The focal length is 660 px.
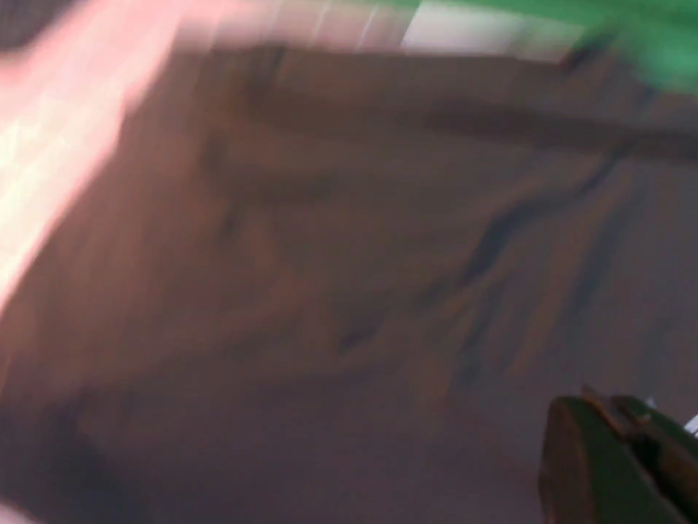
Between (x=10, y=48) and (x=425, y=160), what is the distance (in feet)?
1.360

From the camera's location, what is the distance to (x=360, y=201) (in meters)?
0.501

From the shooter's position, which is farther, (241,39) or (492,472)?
(241,39)

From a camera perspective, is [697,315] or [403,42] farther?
[403,42]

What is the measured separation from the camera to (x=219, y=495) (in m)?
0.389

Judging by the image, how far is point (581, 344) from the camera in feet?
1.402

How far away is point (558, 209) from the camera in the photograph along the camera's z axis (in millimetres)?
487

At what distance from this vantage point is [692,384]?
40.8 centimetres

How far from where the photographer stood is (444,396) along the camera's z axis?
0.413 metres

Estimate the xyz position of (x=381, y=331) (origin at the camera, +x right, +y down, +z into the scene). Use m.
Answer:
(0.021, 0.046, 0.440)

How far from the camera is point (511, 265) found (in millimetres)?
463

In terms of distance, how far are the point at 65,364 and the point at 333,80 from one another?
31.4cm

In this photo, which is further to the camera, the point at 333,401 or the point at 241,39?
the point at 241,39

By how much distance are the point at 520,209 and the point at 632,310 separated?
106 mm

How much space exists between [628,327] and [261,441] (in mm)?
246

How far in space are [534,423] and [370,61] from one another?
34.3 cm

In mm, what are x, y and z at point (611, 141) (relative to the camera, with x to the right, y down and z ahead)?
(203, -93, 518)

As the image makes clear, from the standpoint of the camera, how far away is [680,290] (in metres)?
0.443

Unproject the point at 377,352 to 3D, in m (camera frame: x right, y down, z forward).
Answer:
(0.019, 0.059, 0.432)

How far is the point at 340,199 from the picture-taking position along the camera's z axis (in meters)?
0.505

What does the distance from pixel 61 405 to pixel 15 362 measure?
0.051 m
